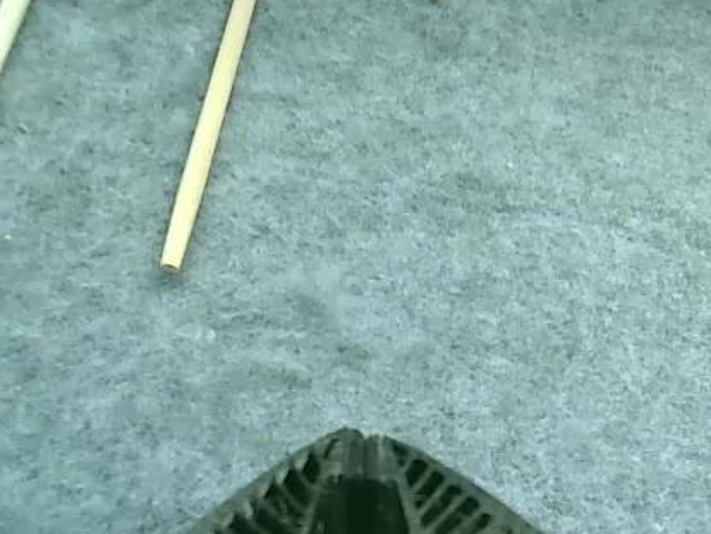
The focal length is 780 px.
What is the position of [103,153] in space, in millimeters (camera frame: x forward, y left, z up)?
(202, 63, 28)

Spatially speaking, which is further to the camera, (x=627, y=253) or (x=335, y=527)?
(x=627, y=253)

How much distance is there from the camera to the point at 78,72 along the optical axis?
21.1cm

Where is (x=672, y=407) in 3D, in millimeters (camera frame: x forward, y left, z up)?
(200, -83, -37)

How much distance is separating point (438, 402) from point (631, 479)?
0.052 metres

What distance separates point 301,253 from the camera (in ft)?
0.654

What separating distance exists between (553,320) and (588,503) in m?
0.048

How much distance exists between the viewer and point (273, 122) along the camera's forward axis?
0.215m

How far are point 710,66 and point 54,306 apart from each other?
216 millimetres

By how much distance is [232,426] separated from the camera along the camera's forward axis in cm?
17.7

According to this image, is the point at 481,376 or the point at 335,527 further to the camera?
the point at 481,376

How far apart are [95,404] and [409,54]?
0.439 ft

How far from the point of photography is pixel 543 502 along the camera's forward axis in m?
0.183

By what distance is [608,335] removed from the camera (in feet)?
0.672

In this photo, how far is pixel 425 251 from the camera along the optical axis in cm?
20.7

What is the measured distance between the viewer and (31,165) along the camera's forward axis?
0.646ft

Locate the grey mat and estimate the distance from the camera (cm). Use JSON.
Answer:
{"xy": [687, 225], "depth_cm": 22.4}
